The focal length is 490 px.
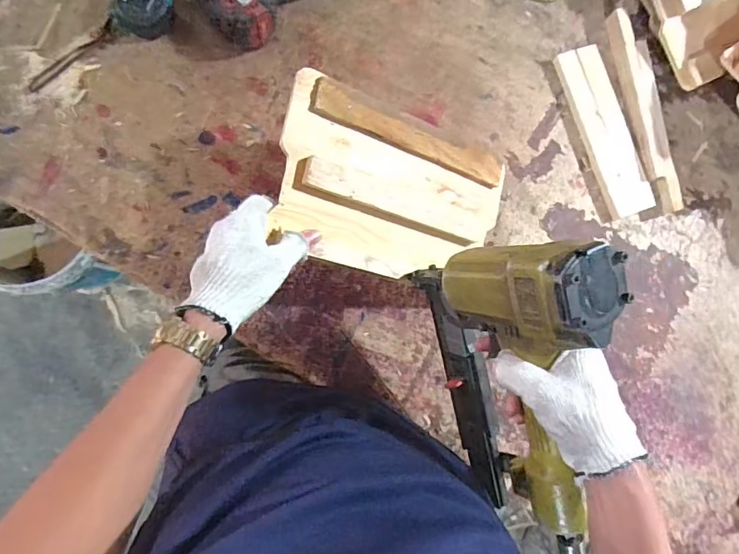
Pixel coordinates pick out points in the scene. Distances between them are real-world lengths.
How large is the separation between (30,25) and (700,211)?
2.828 feet

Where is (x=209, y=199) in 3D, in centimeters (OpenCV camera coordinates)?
(-19.0, -9.2, 58.5)

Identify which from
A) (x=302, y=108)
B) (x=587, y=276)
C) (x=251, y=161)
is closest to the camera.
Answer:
(x=587, y=276)

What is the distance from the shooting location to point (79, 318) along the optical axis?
1.21 metres

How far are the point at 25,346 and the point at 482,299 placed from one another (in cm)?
119.0

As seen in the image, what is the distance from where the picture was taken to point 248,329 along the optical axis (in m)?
0.57

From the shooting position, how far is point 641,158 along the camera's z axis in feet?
2.12

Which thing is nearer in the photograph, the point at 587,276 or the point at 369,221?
the point at 587,276

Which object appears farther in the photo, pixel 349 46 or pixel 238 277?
pixel 349 46

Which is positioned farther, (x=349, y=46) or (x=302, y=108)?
(x=349, y=46)

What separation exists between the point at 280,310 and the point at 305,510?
11.77 inches

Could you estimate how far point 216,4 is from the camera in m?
0.56

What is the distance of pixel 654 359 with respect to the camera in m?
0.64

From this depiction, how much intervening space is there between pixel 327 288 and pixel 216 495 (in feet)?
0.97

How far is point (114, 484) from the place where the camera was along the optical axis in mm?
343

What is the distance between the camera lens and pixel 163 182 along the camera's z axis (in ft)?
1.90

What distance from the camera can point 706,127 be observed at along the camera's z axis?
670mm

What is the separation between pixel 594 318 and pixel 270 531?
25.5 centimetres

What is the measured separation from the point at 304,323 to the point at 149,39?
37.9 cm

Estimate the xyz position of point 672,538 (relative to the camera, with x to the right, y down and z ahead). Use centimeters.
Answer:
(38.0, 32.8, 62.0)

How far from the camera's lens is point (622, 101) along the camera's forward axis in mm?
655

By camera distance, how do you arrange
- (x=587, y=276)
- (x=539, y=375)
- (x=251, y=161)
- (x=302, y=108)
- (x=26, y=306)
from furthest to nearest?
1. (x=26, y=306)
2. (x=251, y=161)
3. (x=302, y=108)
4. (x=539, y=375)
5. (x=587, y=276)

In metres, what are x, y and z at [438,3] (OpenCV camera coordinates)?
(0.088, -0.352, 0.636)
